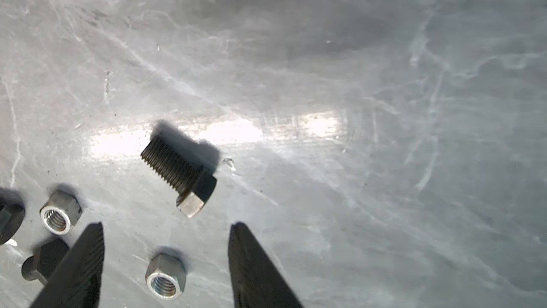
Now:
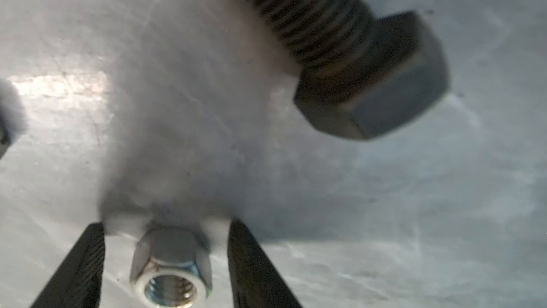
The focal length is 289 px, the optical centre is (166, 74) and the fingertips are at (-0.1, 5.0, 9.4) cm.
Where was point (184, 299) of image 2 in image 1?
[171, 292]
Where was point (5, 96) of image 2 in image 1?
[78, 193]
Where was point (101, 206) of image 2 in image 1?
[122, 241]
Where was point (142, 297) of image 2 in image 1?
[150, 289]
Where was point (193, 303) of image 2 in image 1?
[176, 295]
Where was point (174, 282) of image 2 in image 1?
[164, 281]
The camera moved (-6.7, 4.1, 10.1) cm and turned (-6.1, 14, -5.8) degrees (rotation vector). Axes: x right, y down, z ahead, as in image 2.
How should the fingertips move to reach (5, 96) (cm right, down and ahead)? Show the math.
Same point in image 1: (78, 193)
Lens distortion: small, but non-square pixels can throw off triangulation
Estimated depth ~ 8.1 cm
Right of the camera = (x - centre x) * depth / focal length = (5 - 166) * 8.1 / 289 = -4.5 cm
Down from the camera = (y - centre y) * depth / focal length = (96 - 74) * 8.1 / 289 = 0.6 cm
From the fingertips = (right, down, depth) - fingertips = (-4.5, 0.6, 8.1) - (-0.1, 5.0, 9.4) = (-4.4, -4.4, -1.3) cm
Is that point where the fingertips would close? no
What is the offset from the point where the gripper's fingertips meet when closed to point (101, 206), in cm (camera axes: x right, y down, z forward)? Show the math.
Same point in image 1: (122, 241)
Lens distortion: small
Corrected for the turn = (122, 241) rotated by (6.1, -14, 5.8) degrees = (34, 204)
Shift in x = 34 - 101 = -67 px
Pixels from centre = 34 - 166 = -132 px
Depth = (focal length * move right - pixels from centre * move ahead) / shift = (289 * (-6.7) - (-132) * 10.1) / (-67) = (-1936.3 - (-1333.2)) / (-67) = -603.1 / (-67) = 9.0 cm
Right of the camera ~ -2.1 cm
Down from the camera ~ 3.9 cm
From the fingertips = (right, down, depth) - fingertips = (-2.1, 3.9, 9.0) - (-0.1, 5.0, 9.4) = (-2.0, -1.1, -0.4) cm
Is that point where the fingertips would close? maybe
